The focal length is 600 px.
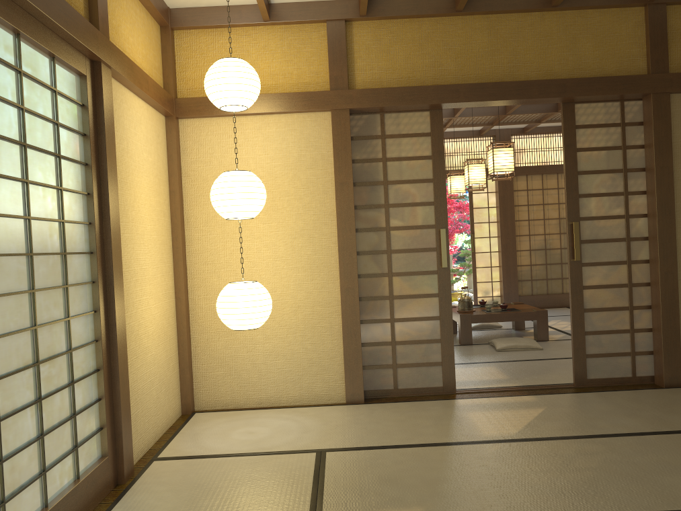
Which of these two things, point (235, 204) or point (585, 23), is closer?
point (235, 204)

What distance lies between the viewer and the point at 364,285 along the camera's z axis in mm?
4685

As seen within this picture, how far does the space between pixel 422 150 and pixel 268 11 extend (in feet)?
5.08

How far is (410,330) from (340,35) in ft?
7.60

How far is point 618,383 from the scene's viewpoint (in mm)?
4686

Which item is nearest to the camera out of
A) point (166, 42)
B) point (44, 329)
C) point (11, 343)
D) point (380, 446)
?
point (11, 343)

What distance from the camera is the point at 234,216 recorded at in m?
3.78

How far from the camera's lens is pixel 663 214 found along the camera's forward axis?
450 cm

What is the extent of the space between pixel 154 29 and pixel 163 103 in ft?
1.95

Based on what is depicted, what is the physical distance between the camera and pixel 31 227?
2.45 metres

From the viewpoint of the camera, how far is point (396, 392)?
4.69 m

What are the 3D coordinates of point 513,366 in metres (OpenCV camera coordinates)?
(1.60, 1.03, 5.53)

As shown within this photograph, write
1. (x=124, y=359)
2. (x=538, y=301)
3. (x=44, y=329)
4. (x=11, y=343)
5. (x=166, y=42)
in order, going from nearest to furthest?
(x=11, y=343) → (x=44, y=329) → (x=124, y=359) → (x=166, y=42) → (x=538, y=301)

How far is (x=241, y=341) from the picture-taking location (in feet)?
15.0

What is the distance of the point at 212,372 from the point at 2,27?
9.45 ft

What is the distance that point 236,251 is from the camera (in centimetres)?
455

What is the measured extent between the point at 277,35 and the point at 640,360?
149 inches

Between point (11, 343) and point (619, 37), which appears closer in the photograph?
point (11, 343)

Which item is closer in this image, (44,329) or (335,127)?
(44,329)

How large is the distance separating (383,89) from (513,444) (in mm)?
2639

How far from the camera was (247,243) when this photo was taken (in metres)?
4.55

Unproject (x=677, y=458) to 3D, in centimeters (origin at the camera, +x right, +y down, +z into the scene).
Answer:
(174, 105, 308)

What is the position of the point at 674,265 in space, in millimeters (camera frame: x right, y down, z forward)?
(2528, 79, 4507)
